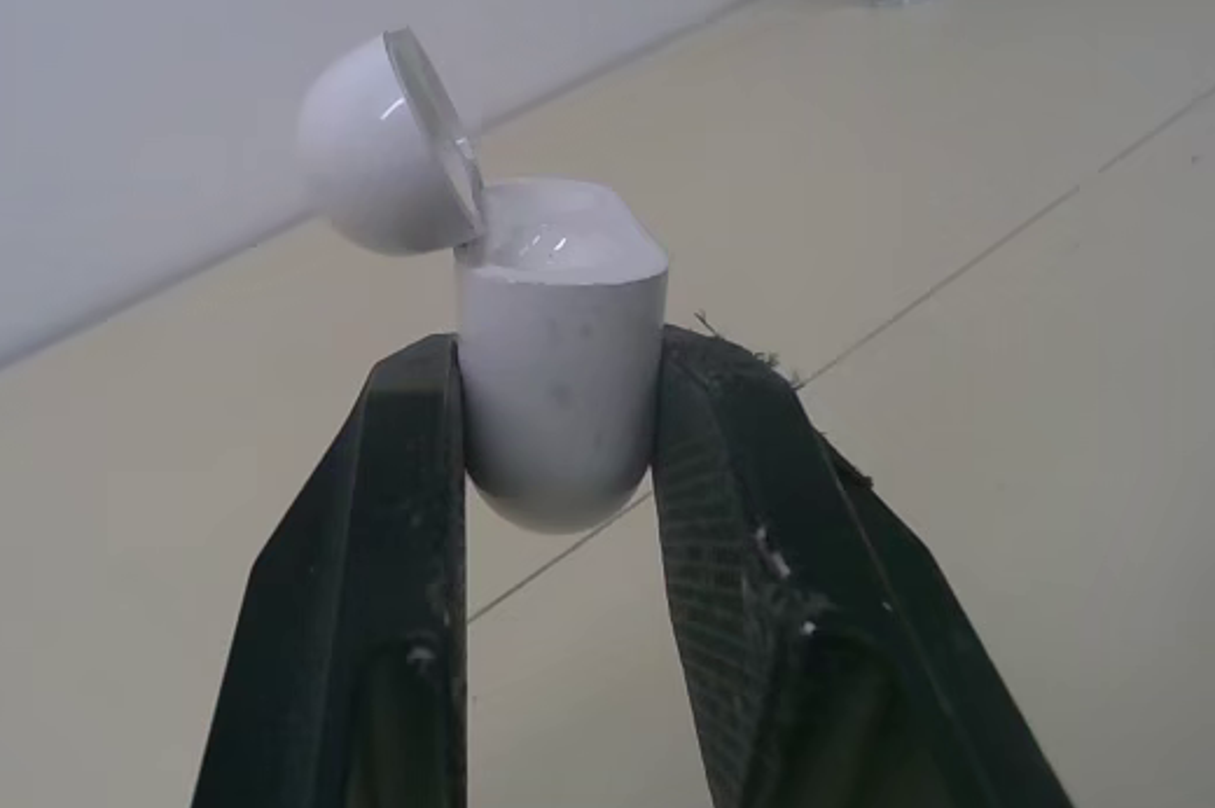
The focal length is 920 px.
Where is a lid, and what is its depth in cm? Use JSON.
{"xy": [391, 169], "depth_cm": 7.9}
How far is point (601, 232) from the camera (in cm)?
8.8
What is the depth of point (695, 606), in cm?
7.5
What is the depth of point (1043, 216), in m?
0.37
